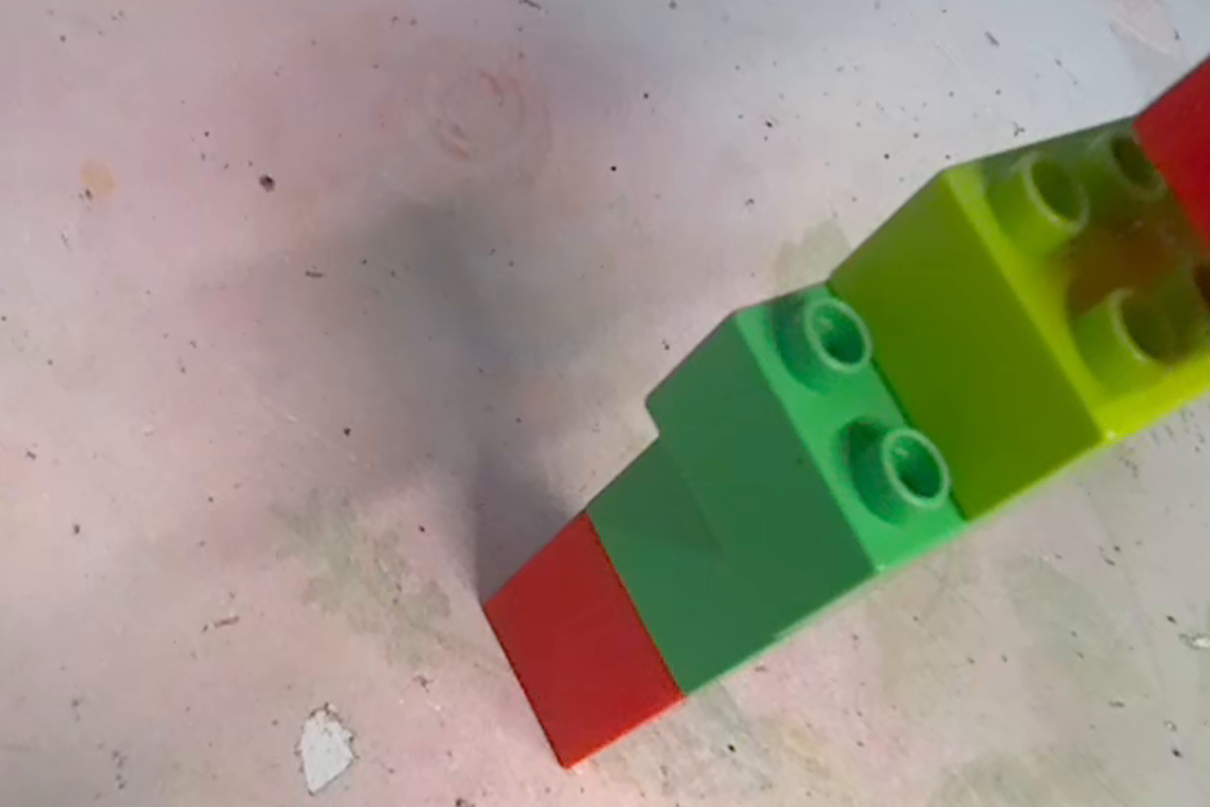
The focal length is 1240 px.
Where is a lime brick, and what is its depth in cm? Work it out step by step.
Location: (1044, 297)
Endpoints: (964, 163), (1119, 437)
Apparent span = √((1119 - 964)² + (437 - 163)²) = 315 px
Physical span ≈ 3.1 cm
Distance = focal length · physical span / apparent span = 1240 · 3.1 / 315 = 12.2 cm
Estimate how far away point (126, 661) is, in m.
0.194
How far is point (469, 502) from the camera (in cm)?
23.0
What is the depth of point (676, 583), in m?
0.175
